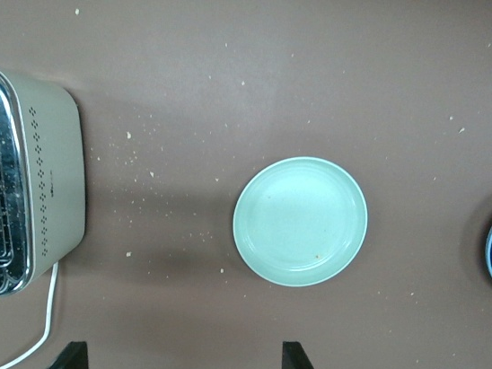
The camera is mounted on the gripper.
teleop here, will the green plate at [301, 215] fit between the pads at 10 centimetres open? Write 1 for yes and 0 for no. 0
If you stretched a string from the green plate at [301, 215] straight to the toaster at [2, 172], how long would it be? about 39.8 centimetres
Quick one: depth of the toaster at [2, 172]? about 34.5 centimetres
